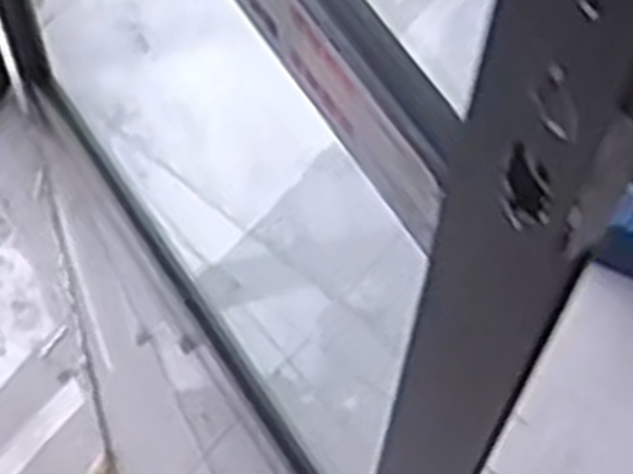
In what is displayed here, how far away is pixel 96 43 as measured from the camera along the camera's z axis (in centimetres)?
171.4

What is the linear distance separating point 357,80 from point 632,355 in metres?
1.020

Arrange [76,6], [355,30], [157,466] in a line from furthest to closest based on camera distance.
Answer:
[76,6], [157,466], [355,30]

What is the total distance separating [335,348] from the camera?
5.070 feet

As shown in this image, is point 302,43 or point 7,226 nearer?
point 302,43

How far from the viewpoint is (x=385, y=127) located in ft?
2.069

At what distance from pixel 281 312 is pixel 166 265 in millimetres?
163

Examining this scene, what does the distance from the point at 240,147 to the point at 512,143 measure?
124.8 cm

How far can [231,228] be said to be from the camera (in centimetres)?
161.1

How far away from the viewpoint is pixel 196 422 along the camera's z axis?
1483 mm

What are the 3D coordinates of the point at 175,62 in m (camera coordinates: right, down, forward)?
(-0.190, -0.234, 1.742)

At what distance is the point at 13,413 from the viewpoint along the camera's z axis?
1.498 metres

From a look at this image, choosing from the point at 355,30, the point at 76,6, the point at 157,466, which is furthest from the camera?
the point at 76,6

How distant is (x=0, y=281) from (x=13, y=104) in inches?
10.11

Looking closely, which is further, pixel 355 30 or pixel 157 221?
pixel 157 221

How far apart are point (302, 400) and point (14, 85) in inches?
22.50

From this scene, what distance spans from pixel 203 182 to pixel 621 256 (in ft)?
1.729

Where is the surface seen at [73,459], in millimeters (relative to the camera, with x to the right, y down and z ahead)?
(-279, 254, 1459)

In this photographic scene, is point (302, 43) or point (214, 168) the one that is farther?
point (214, 168)

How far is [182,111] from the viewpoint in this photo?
1.736 metres

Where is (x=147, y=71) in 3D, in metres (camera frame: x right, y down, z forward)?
(-0.227, -0.222, 1.736)

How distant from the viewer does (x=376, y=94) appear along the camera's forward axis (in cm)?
63.0

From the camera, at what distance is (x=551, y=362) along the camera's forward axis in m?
1.557
